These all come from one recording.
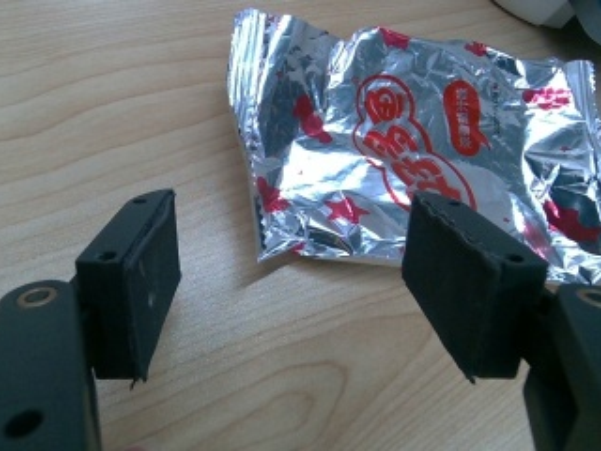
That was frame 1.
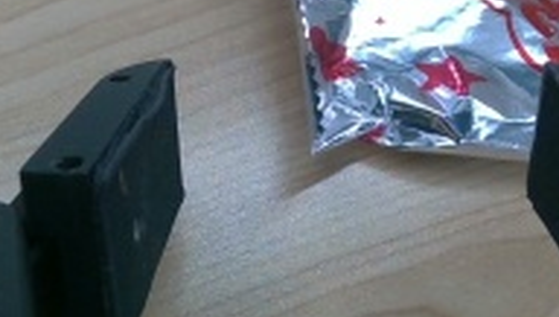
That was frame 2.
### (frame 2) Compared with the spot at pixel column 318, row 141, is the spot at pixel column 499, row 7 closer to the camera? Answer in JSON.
{"answer": false}

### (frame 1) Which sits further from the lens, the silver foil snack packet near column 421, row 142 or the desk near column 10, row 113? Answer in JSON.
{"answer": "silver foil snack packet"}

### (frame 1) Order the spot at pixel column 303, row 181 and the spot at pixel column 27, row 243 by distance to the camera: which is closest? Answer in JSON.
{"answer": "spot at pixel column 27, row 243"}

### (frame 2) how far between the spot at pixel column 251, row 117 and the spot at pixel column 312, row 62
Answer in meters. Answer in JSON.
{"answer_m": 0.017}

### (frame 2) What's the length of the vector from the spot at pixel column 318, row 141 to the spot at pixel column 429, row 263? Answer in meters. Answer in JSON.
{"answer_m": 0.033}

